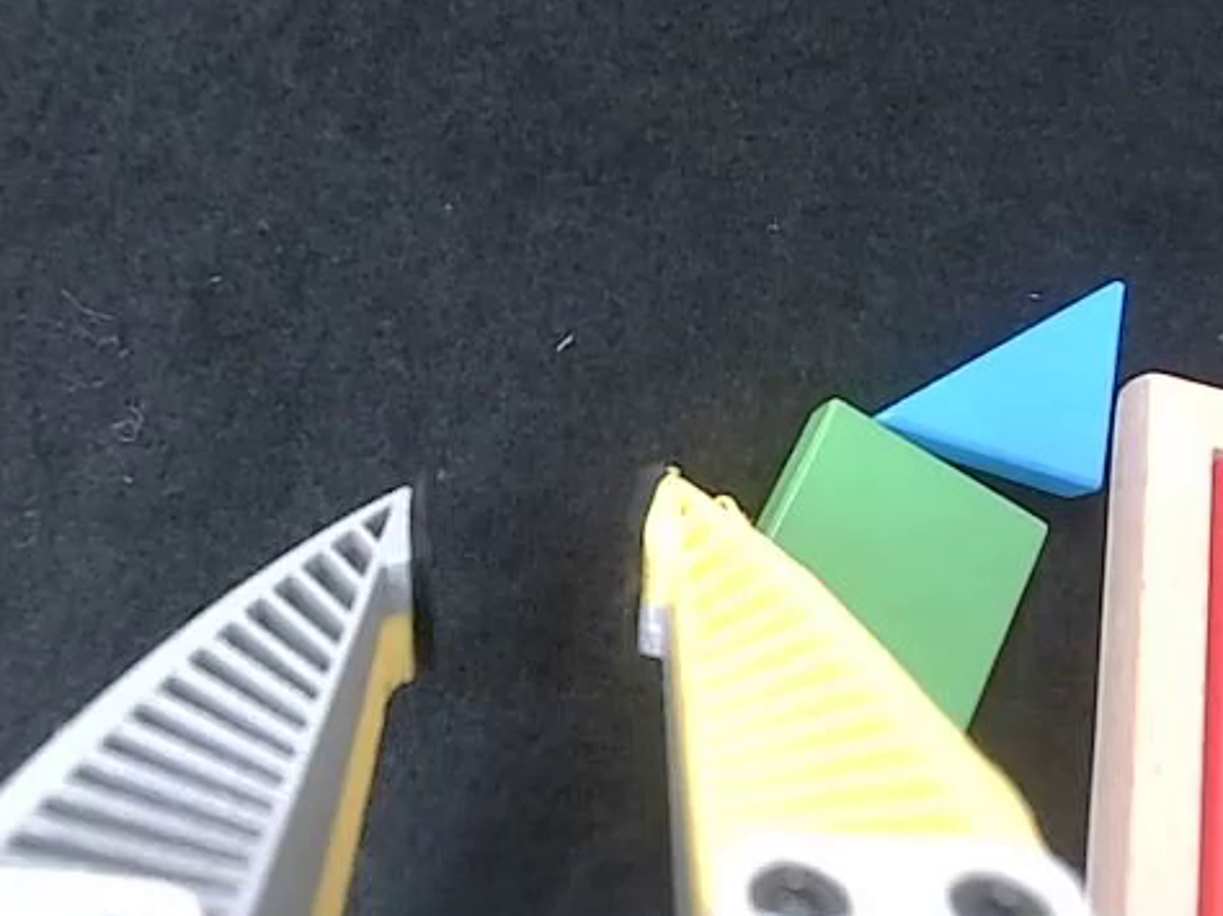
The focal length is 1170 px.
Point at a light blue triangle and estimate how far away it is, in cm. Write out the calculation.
Location: (1020, 406)
Opposite edges: (998, 347), (1080, 493)
Size in the image = sqrt((1080 - 998)**2 + (493 - 347)**2) = 167 px
True size ~ 2.4 cm
Distance = focal length * true size / size in the image = 1170 * 2.4 / 167 = 16.8 cm
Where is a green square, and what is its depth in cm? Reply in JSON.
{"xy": [906, 553], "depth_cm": 15.8}
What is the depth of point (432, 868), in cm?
14.9
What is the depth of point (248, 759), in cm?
9.0
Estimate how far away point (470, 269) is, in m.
0.17
